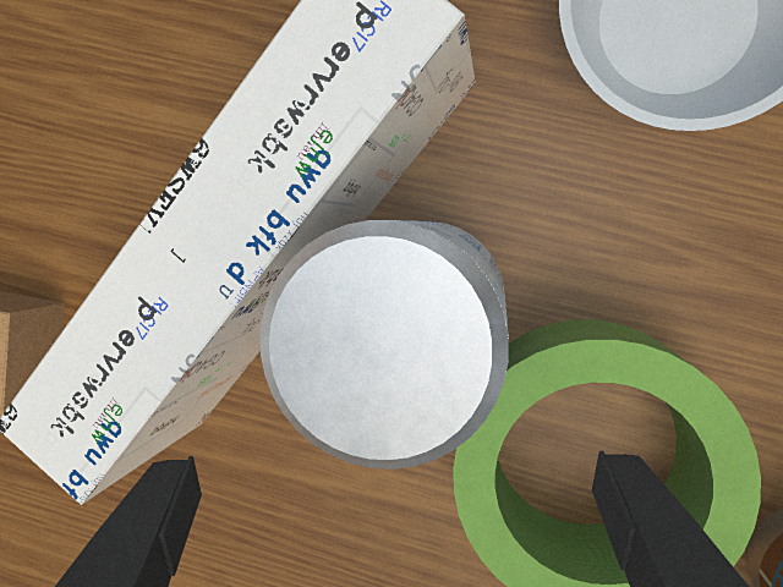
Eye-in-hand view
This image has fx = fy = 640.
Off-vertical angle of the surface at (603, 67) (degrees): 30 deg
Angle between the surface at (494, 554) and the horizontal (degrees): 0 deg
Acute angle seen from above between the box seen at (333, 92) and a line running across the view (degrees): 50 deg
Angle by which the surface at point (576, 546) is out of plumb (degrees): 0 deg
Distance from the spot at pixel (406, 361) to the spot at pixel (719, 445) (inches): 5.2 in
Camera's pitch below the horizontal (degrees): 79 deg
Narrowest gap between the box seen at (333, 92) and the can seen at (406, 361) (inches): 0.4 in
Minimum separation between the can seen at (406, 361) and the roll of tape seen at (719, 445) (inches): 0.2 in
